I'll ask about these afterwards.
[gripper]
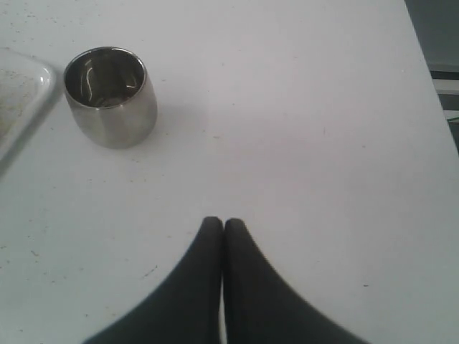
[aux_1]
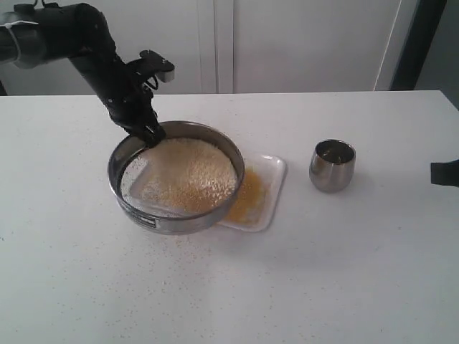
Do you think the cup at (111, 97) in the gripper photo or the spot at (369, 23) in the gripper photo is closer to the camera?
the cup at (111, 97) in the gripper photo
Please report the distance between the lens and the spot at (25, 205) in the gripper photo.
0.348m
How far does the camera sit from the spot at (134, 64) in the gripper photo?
0.349m
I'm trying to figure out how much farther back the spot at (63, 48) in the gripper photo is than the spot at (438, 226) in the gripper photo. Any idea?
0.110m
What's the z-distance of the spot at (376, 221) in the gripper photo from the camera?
0.353m
